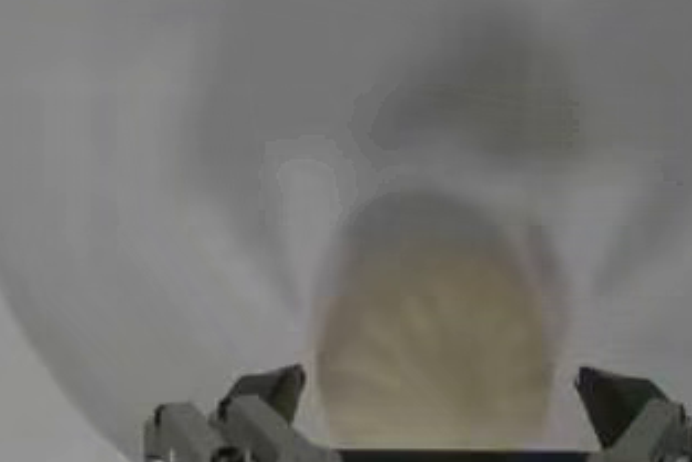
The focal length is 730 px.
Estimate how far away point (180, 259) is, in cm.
25.3
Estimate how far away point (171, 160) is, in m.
0.25
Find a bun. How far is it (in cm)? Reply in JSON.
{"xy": [434, 343], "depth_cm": 25.6}
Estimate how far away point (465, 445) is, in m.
0.26
